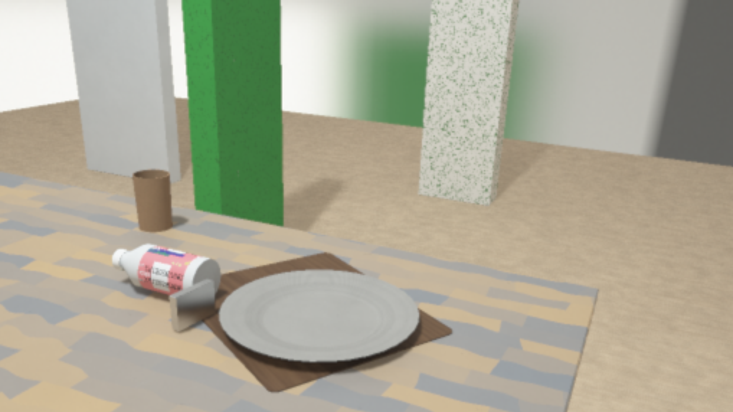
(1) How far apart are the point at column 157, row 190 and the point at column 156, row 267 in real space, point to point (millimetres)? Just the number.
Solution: 279
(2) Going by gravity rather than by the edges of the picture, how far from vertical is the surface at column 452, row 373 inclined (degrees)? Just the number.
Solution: 90
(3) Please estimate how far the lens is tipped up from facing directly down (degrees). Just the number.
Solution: 72
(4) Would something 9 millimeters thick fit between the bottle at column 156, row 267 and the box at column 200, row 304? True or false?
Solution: true
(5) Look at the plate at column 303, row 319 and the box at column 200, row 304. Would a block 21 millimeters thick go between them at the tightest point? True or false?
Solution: false
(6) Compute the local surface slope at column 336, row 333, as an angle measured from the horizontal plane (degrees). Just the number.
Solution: 0
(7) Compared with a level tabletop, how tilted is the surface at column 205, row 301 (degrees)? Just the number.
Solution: 90
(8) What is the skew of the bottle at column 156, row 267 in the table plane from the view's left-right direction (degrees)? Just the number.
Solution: 25
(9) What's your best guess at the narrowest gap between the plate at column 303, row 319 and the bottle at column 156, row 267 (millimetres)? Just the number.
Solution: 33
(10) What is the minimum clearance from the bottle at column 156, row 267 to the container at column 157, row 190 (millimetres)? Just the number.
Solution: 189
